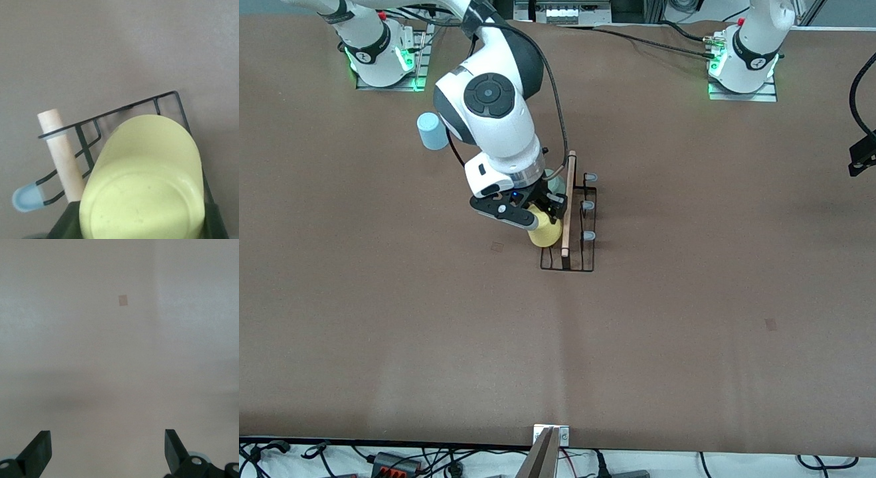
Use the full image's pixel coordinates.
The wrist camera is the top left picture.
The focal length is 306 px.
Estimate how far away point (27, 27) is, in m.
0.38
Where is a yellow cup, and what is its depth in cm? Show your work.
Location: (142, 211)
Opposite edges: (82, 196), (203, 196)
Size in the image = 203 - 82 = 121 px
Real size ≈ 5.4 cm
Distance = focal length · real size / size in the image = 306 · 5.4 / 121 = 13.7 cm
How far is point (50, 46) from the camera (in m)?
0.38
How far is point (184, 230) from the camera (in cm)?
13.2
